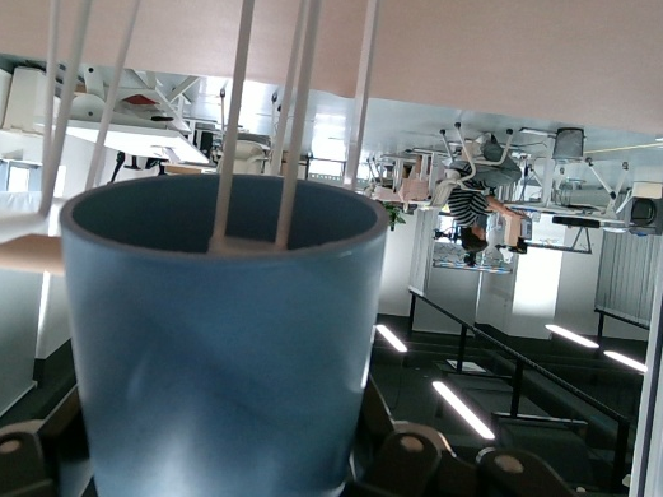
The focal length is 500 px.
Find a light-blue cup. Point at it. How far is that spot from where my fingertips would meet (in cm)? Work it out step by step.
Where the fingertips would meet: at (230, 383), depth ≈ 16.4 cm
Light-blue cup: at (222, 366), depth ≈ 9.1 cm
Ahead = object depth - fingertip depth = 9.1 - 16.4 = -7.3 cm
Right of the fingertips ≈ 0.3 cm
Down from the fingertips ≈ -3.1 cm
Straight-line distance = sqrt(ahead^2 + right^2 + down^2) = sqrt((-7.3)^2 + 0.3^2 + (-3.1)^2) = 7.9 cm
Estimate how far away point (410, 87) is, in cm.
54.6
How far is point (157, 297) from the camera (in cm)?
8.8
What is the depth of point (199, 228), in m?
0.14
